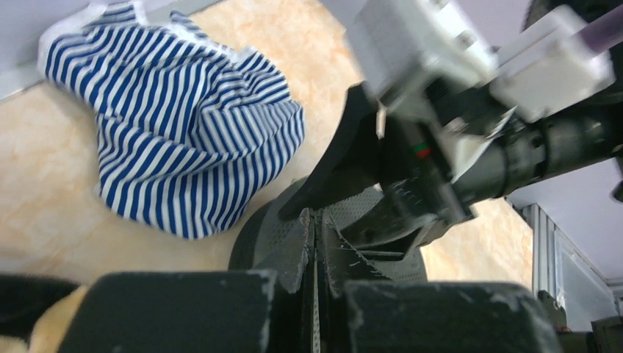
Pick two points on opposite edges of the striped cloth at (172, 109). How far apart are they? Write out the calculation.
True size ~ 20.4 cm
Opposite edges: (98, 146), (270, 63)
Apparent size = sqrt((270 - 98)**2 + (146 - 63)**2) = 191 px
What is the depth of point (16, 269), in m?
0.221
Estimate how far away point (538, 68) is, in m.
0.112
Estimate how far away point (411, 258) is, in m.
0.341
